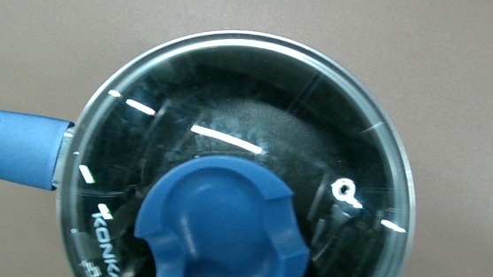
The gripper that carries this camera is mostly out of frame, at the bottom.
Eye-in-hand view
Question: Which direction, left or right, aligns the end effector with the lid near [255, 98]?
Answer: Easy: right.

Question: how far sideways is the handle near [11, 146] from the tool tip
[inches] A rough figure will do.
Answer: 4 in left.

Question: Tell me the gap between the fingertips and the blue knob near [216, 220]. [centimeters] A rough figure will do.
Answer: Something like 5 cm.

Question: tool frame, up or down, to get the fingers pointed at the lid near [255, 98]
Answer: It's up.

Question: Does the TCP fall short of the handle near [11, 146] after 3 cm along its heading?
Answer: No

